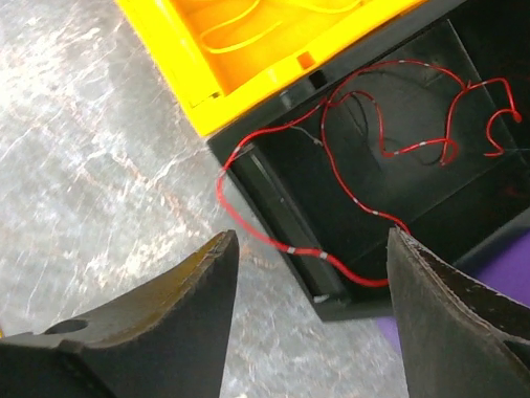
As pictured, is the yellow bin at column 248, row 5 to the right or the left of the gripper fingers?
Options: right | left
left
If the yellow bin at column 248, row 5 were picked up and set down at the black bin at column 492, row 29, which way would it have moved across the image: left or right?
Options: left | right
right
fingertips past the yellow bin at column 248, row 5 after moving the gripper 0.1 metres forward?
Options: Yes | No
No
